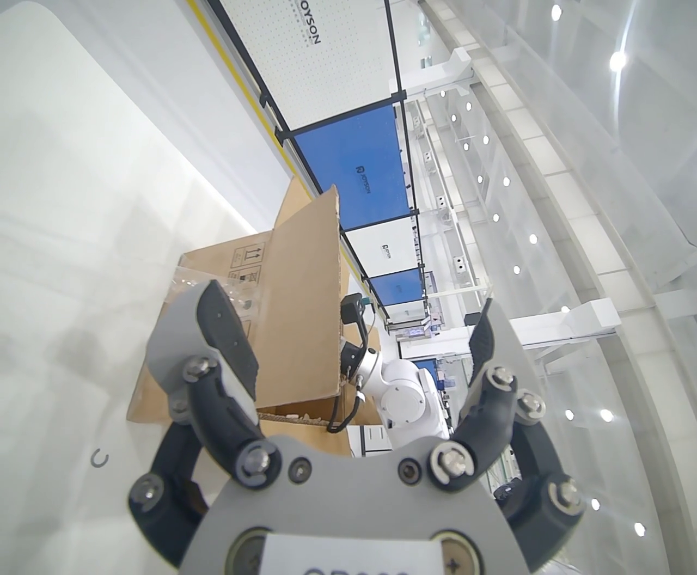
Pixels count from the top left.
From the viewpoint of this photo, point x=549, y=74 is 438cm away.
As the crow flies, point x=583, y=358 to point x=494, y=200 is 397cm.
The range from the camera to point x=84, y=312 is 26cm.
